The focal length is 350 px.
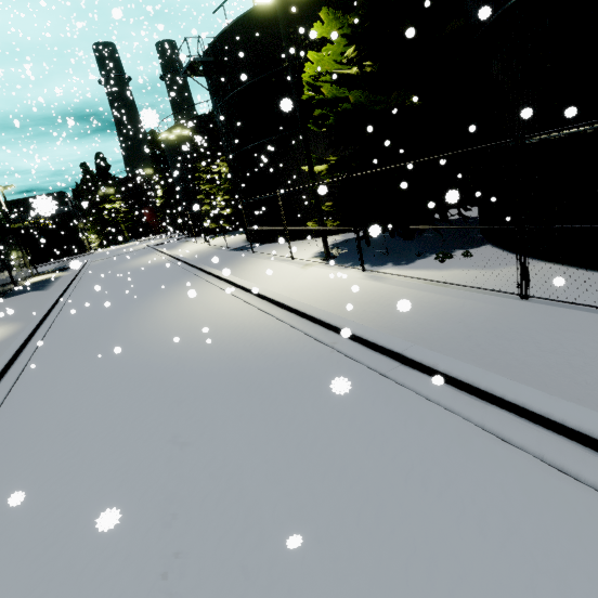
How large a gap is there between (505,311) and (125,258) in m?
38.1

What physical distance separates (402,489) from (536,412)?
5.78 ft

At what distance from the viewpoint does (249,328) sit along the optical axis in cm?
910

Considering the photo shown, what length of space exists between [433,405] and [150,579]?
12.4 feet

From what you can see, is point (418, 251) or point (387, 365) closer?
point (387, 365)

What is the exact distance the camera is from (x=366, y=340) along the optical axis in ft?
21.6

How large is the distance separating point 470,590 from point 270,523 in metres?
1.85

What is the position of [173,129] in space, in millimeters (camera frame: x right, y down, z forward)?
(-10639, -14389, 28812)

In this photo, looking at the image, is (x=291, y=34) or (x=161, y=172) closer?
(x=291, y=34)

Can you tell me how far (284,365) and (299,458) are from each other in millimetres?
2517

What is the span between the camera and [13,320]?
18.2 meters

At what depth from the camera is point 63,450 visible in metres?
5.65

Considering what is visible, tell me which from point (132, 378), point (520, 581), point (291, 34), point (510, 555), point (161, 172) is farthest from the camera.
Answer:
point (161, 172)

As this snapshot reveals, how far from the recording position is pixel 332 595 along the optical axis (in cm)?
292

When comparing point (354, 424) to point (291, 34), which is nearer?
point (354, 424)

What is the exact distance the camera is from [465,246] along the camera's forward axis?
11.8 m

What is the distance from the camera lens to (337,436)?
4658mm

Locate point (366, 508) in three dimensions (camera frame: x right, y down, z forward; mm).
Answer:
(680, 2118, 3580)

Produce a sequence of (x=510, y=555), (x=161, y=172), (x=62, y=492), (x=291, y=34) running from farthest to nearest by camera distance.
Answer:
1. (x=161, y=172)
2. (x=291, y=34)
3. (x=62, y=492)
4. (x=510, y=555)

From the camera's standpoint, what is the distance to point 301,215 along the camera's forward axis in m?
20.5

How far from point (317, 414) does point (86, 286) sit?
2327 centimetres

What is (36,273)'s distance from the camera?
1589 inches

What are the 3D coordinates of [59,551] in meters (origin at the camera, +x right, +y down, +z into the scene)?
(-2.65, 2.78, 3.83)
